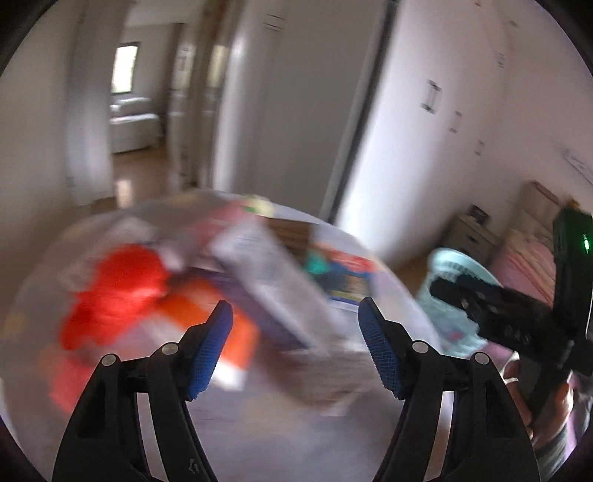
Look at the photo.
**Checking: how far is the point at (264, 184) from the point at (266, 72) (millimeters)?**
528mm.

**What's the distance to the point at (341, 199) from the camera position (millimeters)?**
672mm.

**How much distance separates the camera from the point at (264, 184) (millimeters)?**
1004mm.

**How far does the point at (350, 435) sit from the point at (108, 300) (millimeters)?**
227mm.

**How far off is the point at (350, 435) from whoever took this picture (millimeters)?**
140mm.

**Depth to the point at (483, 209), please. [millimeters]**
1712mm.

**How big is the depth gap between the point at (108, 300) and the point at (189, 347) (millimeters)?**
56mm.

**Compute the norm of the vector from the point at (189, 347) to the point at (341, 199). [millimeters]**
650mm.

